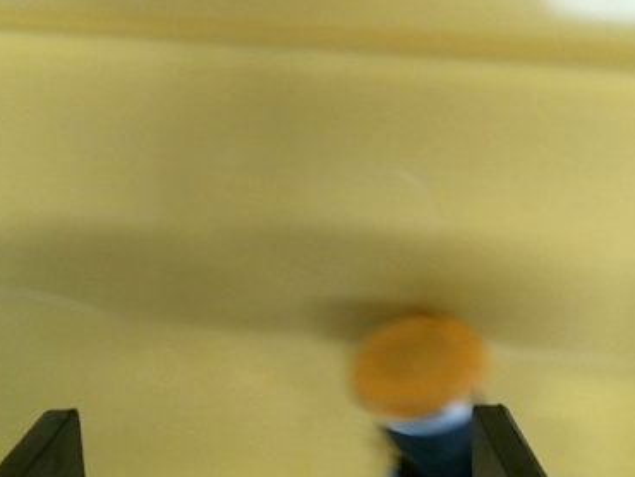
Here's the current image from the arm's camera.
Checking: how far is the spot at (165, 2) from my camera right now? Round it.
0.15 m
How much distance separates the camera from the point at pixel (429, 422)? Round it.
0.18 m
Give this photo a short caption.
Orange-topped item against a yellow surface
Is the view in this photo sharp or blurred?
Blurred
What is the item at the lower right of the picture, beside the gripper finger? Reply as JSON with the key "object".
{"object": "dark bottle-like item with a round orange top"}
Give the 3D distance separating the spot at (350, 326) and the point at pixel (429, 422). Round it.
0.04 m
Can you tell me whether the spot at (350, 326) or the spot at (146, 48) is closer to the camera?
the spot at (146, 48)
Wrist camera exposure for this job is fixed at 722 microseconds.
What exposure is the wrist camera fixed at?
The wrist camera exposure is fixed at 722 microseconds.
